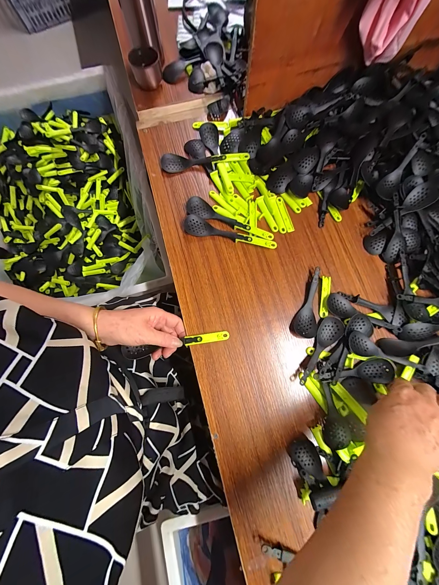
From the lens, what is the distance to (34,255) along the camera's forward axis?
2.543 ft

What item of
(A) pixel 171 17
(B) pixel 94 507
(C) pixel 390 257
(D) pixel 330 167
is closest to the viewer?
(B) pixel 94 507

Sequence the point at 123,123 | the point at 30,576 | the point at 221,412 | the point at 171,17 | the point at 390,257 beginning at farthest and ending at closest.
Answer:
1. the point at 123,123
2. the point at 171,17
3. the point at 390,257
4. the point at 221,412
5. the point at 30,576

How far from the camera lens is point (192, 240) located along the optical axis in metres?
0.42

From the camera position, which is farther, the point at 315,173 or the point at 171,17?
the point at 171,17

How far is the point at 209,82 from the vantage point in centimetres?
49.0

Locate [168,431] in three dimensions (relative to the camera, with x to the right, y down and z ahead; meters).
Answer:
(-0.091, 0.246, 0.394)

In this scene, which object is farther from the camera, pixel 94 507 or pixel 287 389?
pixel 287 389

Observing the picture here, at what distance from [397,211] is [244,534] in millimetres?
591

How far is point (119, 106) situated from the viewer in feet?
2.49

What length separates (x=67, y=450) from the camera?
7.13 inches

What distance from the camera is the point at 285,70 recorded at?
1.380ft

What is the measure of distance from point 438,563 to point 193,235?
0.60 metres

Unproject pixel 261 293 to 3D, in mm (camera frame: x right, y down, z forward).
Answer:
(77, 2, 407)

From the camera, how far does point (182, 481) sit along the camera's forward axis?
0.41 meters

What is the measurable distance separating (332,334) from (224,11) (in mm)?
812

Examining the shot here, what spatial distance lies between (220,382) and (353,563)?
229 millimetres

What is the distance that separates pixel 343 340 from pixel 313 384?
0.302ft

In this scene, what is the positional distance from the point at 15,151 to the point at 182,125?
0.69 m

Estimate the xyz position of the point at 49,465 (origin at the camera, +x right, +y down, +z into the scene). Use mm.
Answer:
(-129, 132, 168)

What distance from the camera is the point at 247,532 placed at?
1.079 feet

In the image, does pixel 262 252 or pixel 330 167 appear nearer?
pixel 262 252

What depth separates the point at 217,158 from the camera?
45.3 centimetres
